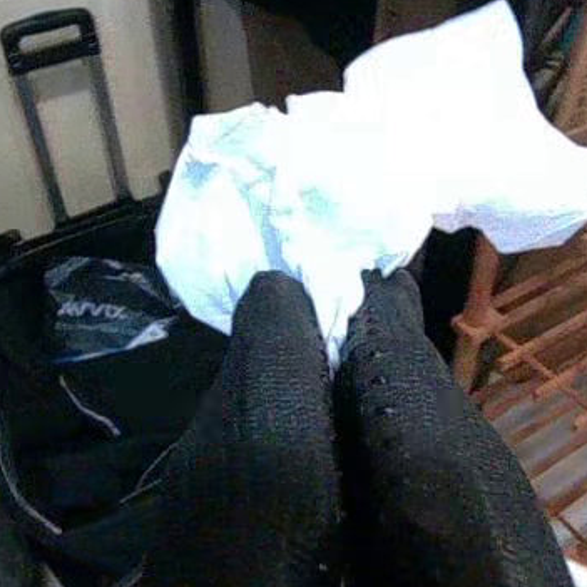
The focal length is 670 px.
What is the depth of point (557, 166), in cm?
11.5
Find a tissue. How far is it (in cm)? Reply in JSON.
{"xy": [377, 181], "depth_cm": 10.3}
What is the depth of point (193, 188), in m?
0.112
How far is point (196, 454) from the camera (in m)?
0.063
